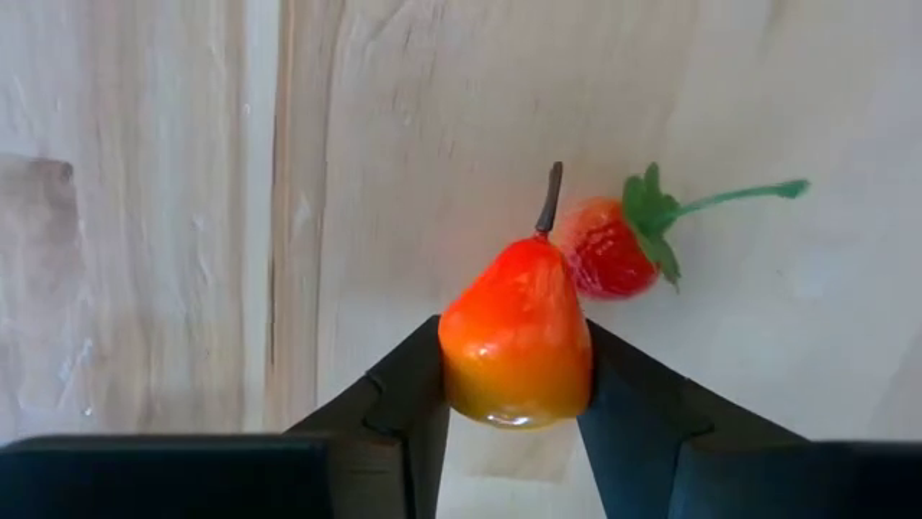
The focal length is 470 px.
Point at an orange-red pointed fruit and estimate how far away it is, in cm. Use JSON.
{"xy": [513, 332], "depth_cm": 8.1}
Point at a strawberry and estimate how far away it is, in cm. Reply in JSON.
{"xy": [610, 237], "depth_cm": 9.4}
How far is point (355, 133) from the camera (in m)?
0.10
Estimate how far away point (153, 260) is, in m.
0.11
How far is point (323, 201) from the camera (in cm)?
10.9
